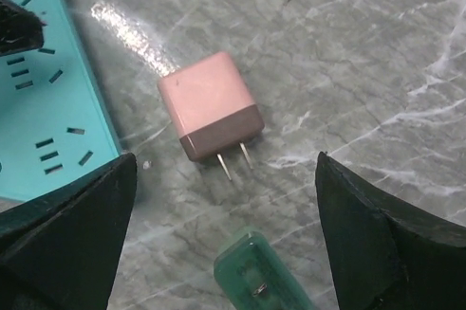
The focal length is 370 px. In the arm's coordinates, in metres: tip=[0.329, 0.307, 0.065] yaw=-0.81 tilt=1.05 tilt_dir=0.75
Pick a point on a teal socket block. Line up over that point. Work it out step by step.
Teal socket block: at (262, 289)
Where the gripper would land: (225, 169)
Gap right in the image ≈ 0.015 m
Gap up in the image ≈ -0.051 m
Image right, in the arm's axes = (cos(yaw), sin(yaw)) = (cos(-0.81), sin(-0.81)) = (0.689, -0.724)
Image up, in the arm's axes = (-sin(yaw), cos(yaw)) = (0.724, 0.689)
Move = gap right × image right + gap up × image up = 0.015 × (0.689, -0.724) + (-0.051) × (0.724, 0.689) = (-0.027, -0.046) m
Goal = tip + move = (0.329, 0.307) + (-0.027, -0.046) = (0.302, 0.261) m
Distance to move = √((-0.027)² + (-0.046)²) = 0.053 m
Lined up to begin with (within 0.02 m)? 0.053 ≥ 0.02, so no
